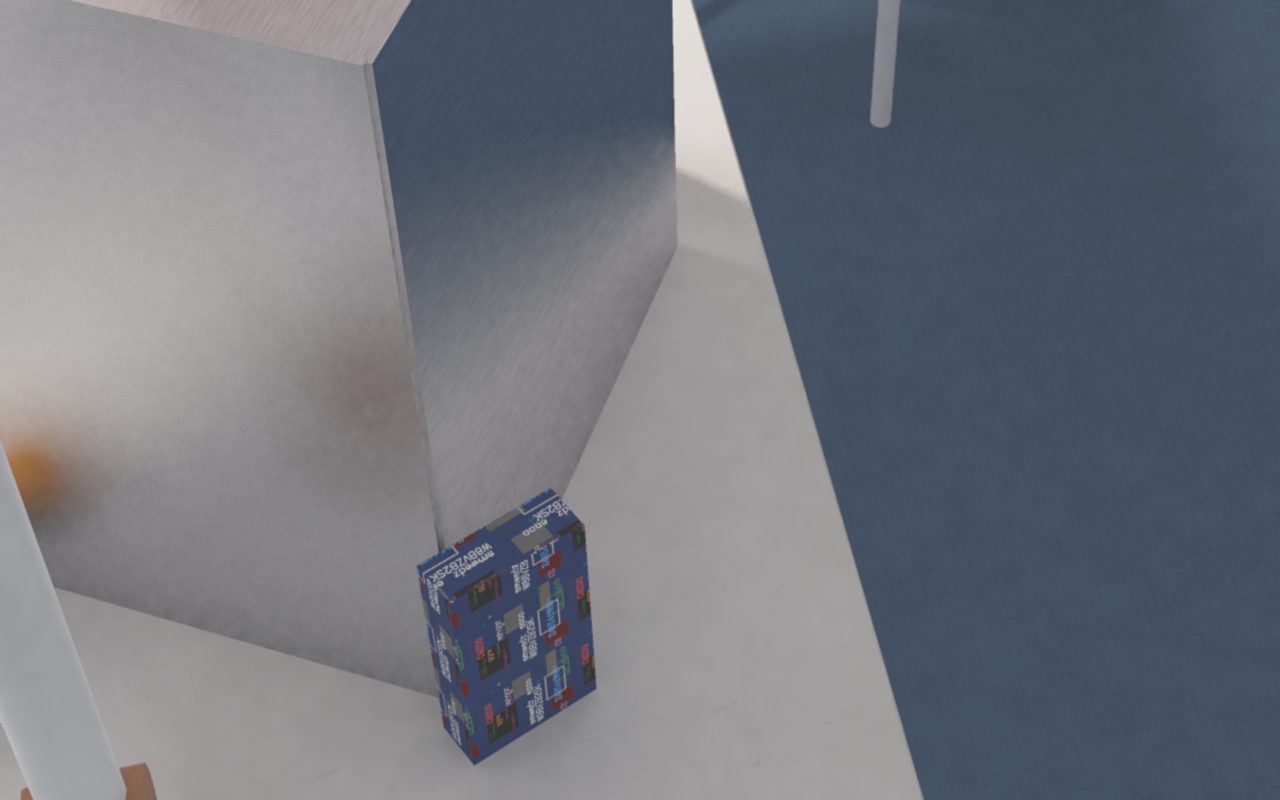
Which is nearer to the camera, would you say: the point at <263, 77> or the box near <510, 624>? point at <263, 77>
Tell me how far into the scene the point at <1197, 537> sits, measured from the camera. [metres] 2.79
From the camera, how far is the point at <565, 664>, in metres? 1.52
